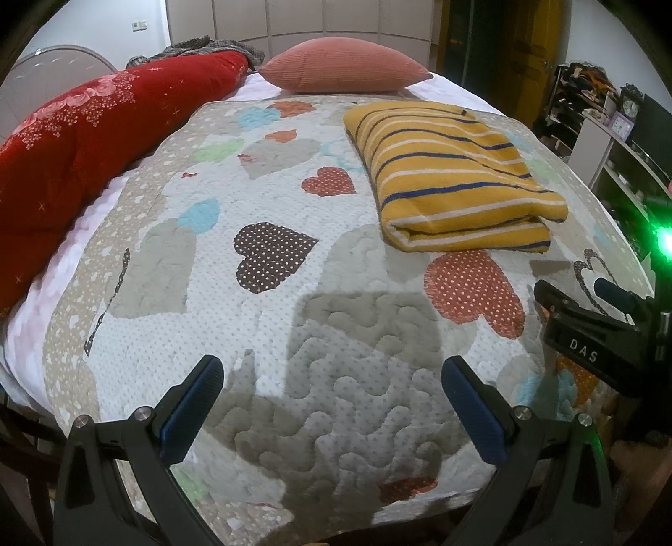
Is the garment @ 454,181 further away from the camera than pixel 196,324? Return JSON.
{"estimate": true}
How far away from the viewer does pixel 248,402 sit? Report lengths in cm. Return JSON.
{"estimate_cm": 13.2}
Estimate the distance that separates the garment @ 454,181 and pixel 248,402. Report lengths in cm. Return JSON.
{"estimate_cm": 22.0}
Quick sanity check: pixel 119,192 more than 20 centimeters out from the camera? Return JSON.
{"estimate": true}
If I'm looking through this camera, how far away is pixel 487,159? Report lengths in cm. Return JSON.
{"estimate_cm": 22.4}
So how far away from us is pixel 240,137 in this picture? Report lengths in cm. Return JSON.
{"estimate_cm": 36.8}
